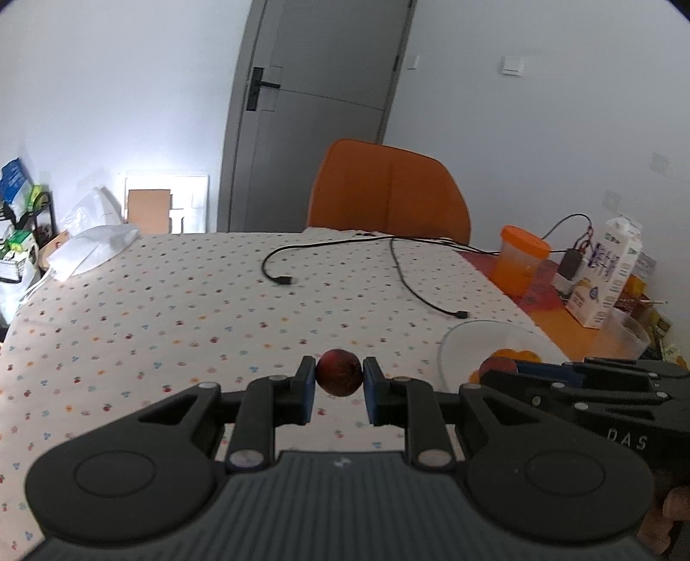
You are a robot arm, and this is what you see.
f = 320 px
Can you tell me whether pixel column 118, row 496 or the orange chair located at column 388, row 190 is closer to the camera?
Going with pixel column 118, row 496.
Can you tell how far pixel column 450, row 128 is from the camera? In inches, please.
It's 48.5 in away.
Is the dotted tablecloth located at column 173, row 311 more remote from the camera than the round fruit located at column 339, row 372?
Yep
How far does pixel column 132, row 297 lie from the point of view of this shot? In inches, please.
It's 12.1 in away.
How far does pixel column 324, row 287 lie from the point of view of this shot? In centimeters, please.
Roughly 41.4 cm from the viewpoint.
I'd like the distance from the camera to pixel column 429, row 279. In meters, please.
I'd estimate 0.500 m.
